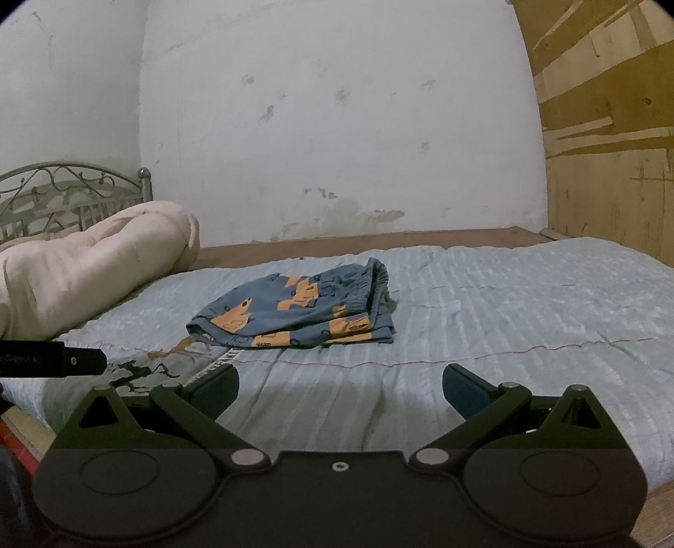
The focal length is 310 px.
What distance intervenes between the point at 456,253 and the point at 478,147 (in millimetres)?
1013

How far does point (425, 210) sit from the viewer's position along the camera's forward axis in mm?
1454

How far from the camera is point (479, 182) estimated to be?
4.428 ft

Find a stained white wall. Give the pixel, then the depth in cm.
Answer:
(337, 127), 141.8 cm

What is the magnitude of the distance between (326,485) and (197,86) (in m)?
2.10

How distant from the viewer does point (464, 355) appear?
25.8 centimetres

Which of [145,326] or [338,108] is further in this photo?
[338,108]

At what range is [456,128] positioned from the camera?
129.6 cm

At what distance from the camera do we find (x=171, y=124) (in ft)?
5.21

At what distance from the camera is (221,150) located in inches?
62.09

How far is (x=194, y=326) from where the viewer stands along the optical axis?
34.0 cm

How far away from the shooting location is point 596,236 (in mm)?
848

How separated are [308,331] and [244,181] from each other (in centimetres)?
152.9

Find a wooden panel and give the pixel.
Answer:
(611, 148)

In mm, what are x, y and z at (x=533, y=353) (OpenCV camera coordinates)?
(167, 55, 233)

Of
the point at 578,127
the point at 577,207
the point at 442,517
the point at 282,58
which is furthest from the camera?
the point at 282,58

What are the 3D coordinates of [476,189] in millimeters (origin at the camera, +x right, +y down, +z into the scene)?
(655, -478, 1364)

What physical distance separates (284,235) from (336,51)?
1.04 m

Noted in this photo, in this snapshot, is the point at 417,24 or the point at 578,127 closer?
the point at 578,127
